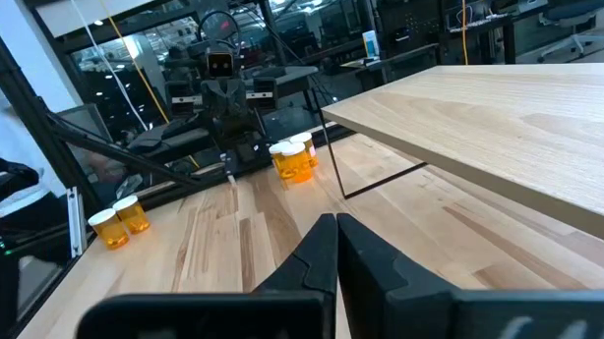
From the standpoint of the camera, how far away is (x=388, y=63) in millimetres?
2394

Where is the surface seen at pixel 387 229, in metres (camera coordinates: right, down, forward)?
(0.106, 0.075, 0.395)

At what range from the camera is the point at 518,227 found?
32.8cm

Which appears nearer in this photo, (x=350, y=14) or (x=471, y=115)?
(x=471, y=115)

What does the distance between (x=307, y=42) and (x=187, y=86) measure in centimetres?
283.5

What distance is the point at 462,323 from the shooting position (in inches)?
1.35

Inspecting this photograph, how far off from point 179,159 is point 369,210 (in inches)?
32.71

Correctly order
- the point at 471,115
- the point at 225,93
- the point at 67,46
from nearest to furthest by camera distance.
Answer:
the point at 471,115 → the point at 225,93 → the point at 67,46

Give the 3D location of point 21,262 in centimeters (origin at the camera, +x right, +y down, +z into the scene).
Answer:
(-58.3, 19.4, 66.6)

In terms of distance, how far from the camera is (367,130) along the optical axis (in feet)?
1.014

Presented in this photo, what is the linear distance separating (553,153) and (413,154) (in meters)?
0.088

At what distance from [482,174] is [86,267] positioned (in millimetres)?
640

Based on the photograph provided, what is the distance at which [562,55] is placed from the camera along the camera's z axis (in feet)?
11.357

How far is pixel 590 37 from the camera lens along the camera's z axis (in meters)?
3.400

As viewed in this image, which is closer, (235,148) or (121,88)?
(235,148)

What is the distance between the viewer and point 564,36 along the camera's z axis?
12.116 ft

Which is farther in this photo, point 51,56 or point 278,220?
point 51,56

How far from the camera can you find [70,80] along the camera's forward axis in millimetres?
3419

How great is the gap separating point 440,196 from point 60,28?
431.4cm

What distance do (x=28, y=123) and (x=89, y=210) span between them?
208 millimetres

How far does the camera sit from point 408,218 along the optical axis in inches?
15.83

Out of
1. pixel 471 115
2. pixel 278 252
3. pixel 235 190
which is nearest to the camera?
pixel 471 115

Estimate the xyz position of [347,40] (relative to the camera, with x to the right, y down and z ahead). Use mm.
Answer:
(457, -1284, 3157)
